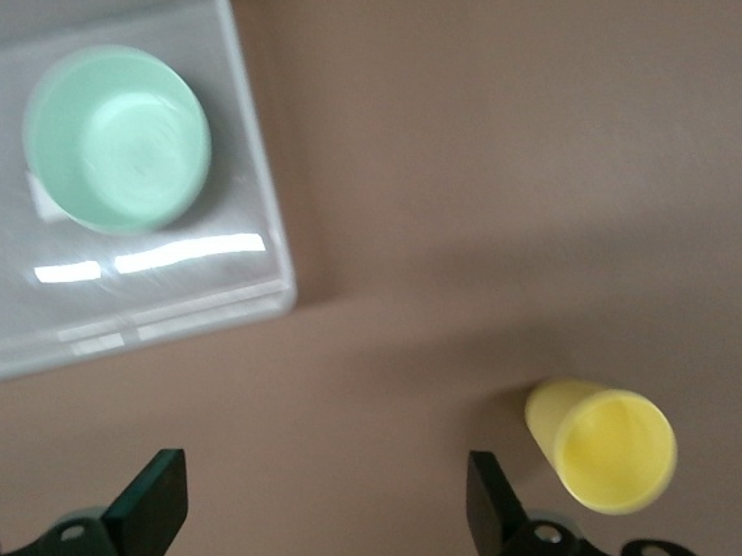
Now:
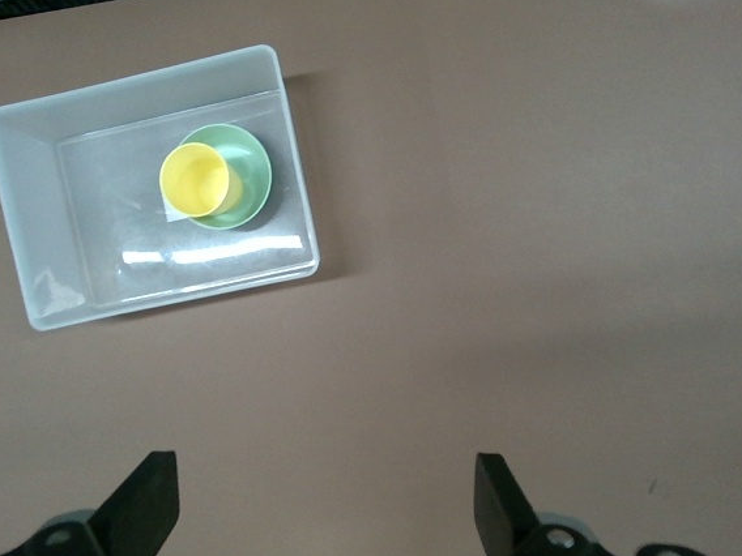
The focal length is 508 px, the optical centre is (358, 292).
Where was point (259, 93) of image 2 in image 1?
[183, 5]
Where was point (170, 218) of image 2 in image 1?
[44, 217]
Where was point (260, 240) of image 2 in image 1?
[194, 244]
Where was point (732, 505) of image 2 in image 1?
out of view
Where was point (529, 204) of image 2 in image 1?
[618, 177]
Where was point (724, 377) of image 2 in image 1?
out of view
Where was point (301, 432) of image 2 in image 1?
[272, 545]
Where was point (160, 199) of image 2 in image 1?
[24, 185]
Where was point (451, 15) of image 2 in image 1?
out of view
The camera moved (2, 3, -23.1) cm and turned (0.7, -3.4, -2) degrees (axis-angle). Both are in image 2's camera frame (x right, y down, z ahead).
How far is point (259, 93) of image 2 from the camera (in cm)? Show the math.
In image 1: (183, 5)
Lens distortion: small
With the camera's turn undone = (183, 5) rotated by (-0.7, 3.4, 2) degrees = (227, 13)
Disparity in y = 13 - 93 = -80 px
Pixels from centre = 13 - 292 = -279 px
Depth = (focal length * move down - pixels from centre * move ahead) / disparity = (508 * 3 - (-279) * (-23.1)) / (-80) = (1524 - 6444.9) / (-80) = -4920.9 / (-80) = 61.5 cm
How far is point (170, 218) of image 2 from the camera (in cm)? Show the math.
In image 1: (44, 217)
Lens distortion: small
With the camera's turn undone = (44, 217) rotated by (-0.7, 3.4, 2) degrees = (87, 216)
Disparity in x = 87 - 170 = -83 px
Pixels from centre = 87 - 358 = -271 px
Depth = (focal length * move right - pixels from centre * move ahead) / disparity = (508 * 2 - (-271) * (-23.1)) / (-83) = (1016 - 6260.1) / (-83) = -5244.1 / (-83) = 63.2 cm
